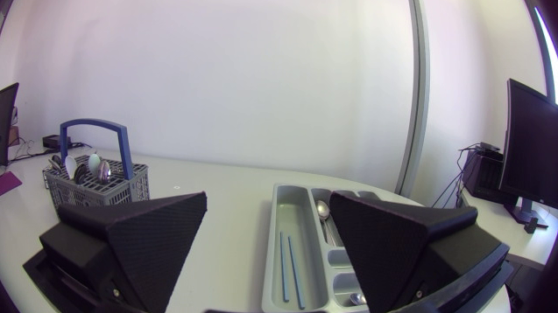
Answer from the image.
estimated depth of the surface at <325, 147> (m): 0.83
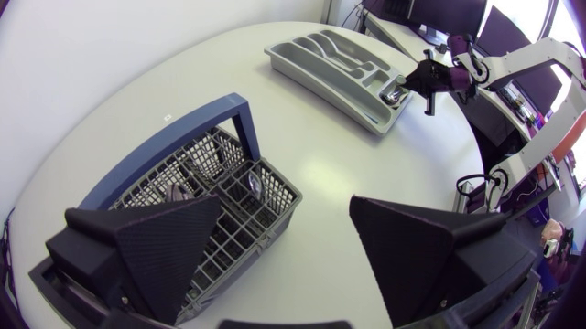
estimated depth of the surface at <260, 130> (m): 0.40
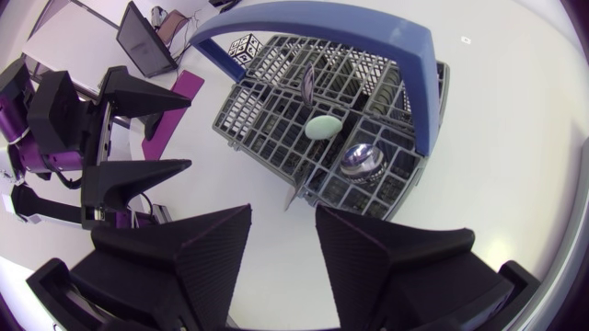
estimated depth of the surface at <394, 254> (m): 0.05
